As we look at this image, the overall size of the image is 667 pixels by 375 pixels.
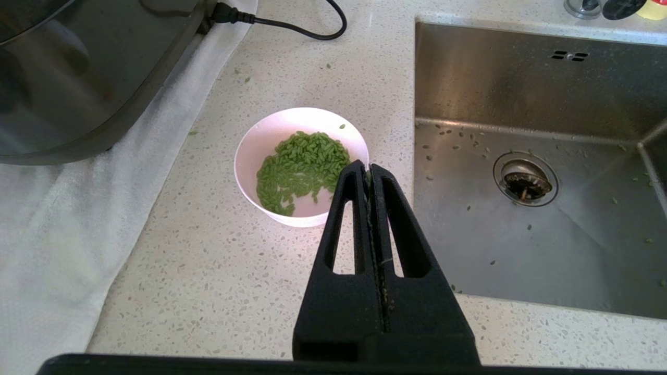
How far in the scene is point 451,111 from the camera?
0.619 m

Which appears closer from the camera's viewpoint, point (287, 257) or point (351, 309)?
point (351, 309)

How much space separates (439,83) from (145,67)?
1.460 feet

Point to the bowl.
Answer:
[270,155]

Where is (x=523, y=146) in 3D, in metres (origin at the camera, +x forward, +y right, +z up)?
(0.640, 0.361, 0.081)

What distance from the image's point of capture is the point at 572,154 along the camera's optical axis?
24.97 inches

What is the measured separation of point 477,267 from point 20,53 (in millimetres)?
570

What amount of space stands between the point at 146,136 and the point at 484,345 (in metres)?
0.383

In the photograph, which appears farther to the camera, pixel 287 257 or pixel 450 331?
pixel 287 257

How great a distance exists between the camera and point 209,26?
43.6 cm

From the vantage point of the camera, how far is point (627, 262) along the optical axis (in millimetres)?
534

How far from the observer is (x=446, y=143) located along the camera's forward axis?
63.7cm

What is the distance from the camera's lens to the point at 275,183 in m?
0.328

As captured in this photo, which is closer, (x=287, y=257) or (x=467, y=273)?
(x=287, y=257)

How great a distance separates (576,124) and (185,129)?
0.666 m

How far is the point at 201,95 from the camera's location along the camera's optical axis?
0.395 meters

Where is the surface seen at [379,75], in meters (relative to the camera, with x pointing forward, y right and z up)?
(0.424, 0.056, 0.143)

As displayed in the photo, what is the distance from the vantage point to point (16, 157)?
0.264 meters
